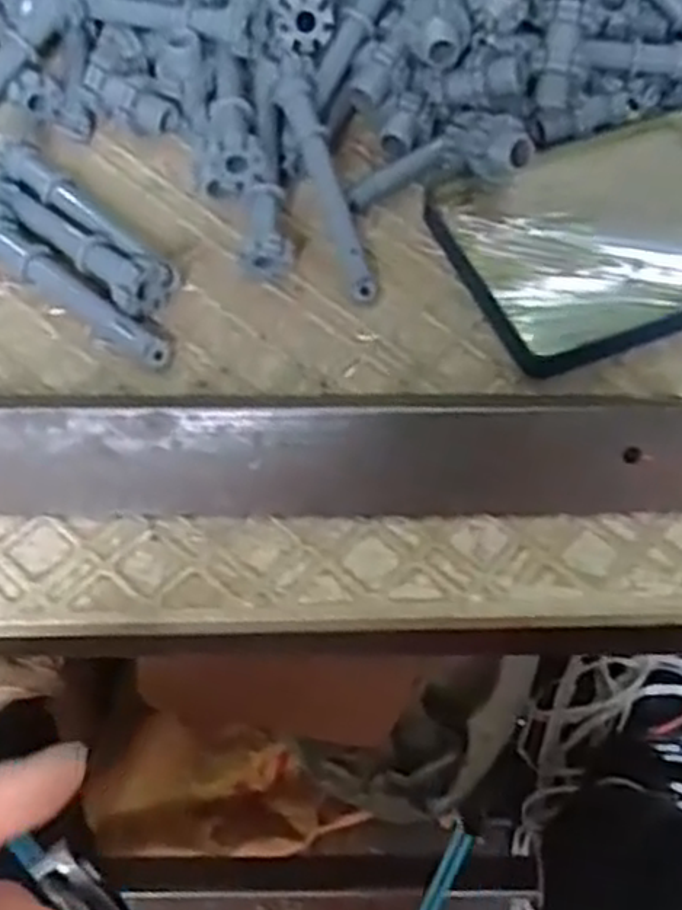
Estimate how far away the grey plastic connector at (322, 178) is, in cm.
37.8
